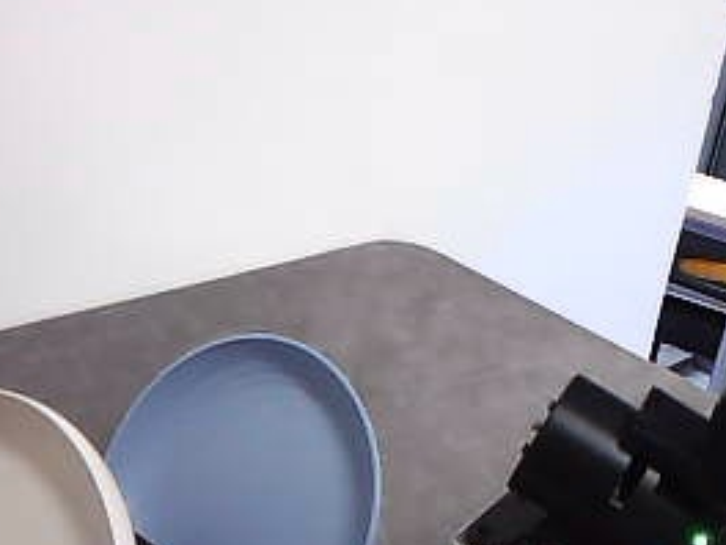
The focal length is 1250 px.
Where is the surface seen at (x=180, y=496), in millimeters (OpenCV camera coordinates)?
(-105, 130, 739)

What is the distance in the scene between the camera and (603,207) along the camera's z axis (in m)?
1.662

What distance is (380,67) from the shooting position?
1242mm

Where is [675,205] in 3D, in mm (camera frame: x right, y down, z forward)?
(457, -102, 1808)

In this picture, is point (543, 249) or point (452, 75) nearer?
point (452, 75)

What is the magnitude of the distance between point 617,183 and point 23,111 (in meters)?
0.893

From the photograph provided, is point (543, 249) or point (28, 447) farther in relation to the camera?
point (543, 249)

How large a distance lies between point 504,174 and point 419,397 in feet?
1.659

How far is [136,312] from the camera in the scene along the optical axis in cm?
109.8

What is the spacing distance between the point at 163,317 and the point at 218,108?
187mm

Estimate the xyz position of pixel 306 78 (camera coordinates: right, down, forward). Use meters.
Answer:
(-0.049, -0.177, 1.180)

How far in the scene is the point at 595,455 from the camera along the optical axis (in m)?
0.528

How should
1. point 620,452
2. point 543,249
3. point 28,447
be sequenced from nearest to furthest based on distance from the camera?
point 620,452, point 28,447, point 543,249

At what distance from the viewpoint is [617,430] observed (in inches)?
20.99

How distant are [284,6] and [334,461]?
0.536 metres

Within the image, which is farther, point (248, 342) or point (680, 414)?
point (248, 342)

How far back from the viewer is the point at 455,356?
1.100 metres

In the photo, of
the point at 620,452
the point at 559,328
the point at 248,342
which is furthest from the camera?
the point at 559,328

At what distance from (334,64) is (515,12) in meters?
0.259

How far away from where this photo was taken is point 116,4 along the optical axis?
3.296 feet

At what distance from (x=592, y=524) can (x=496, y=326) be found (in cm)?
63.5

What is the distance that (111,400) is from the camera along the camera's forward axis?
0.965 meters

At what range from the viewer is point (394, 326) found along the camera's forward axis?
114.1 cm
